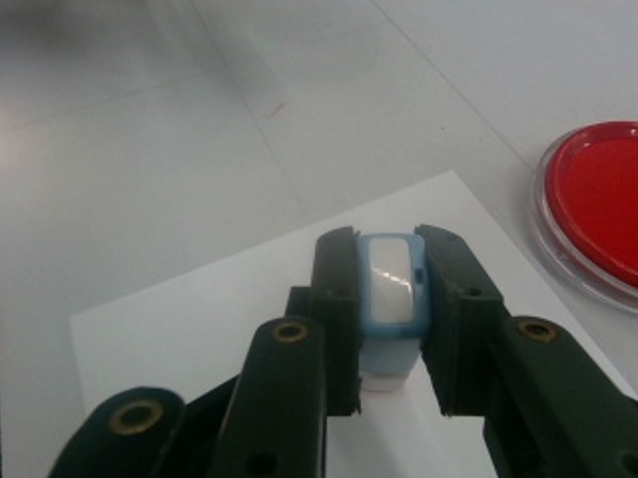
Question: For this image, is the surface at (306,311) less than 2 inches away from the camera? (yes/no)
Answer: no

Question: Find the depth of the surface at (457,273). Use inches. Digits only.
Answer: 3.1

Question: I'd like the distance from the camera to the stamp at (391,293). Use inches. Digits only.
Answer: 3.3

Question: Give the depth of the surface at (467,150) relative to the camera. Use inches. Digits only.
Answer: 7.0

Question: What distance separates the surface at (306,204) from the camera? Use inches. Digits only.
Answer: 6.6

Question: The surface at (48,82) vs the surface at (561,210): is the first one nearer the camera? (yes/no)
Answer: no

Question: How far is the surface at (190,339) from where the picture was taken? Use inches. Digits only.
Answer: 5.5

